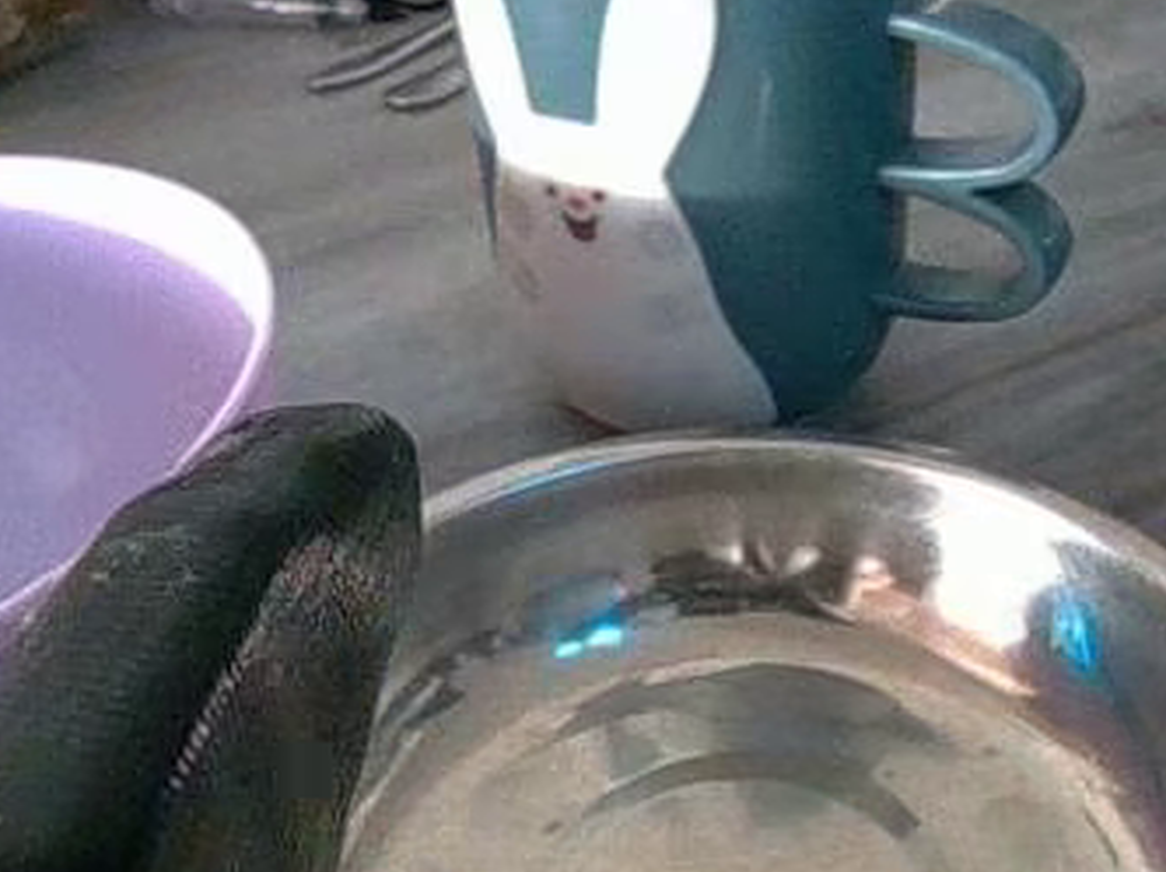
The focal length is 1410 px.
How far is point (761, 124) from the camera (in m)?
0.216
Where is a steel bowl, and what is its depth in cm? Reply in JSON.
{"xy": [838, 863], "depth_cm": 18.4}
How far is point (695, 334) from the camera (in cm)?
23.5
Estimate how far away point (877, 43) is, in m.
0.219
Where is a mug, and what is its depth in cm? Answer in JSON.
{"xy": [691, 22], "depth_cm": 20.5}
